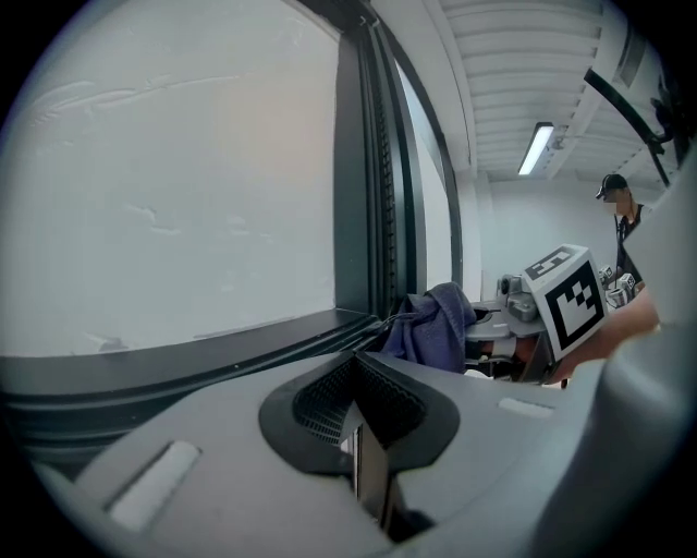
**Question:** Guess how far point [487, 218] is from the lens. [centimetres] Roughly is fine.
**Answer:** 221 centimetres

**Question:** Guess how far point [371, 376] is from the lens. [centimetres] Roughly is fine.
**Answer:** 9 centimetres

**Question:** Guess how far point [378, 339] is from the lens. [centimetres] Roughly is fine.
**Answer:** 16 centimetres

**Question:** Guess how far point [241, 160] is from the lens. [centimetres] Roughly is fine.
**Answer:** 12 centimetres

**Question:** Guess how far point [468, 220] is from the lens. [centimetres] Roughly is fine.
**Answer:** 210 centimetres

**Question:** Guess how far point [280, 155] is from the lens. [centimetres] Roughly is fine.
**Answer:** 15 centimetres

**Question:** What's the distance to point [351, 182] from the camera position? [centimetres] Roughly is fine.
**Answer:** 20 centimetres

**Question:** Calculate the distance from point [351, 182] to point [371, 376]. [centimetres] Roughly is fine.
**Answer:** 21 centimetres

